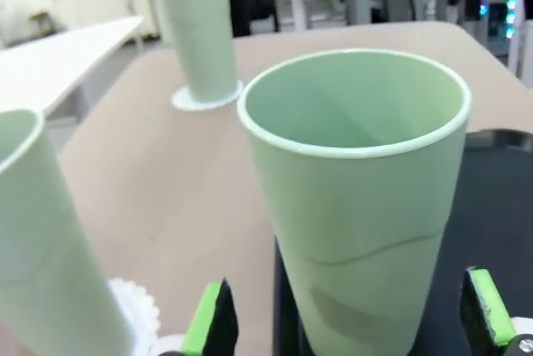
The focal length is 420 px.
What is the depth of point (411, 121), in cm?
19.2
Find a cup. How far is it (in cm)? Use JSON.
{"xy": [356, 130], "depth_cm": 20.6}
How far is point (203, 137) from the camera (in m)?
0.459
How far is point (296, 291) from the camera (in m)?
0.190
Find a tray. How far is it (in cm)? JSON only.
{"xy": [528, 222], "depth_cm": 30.0}
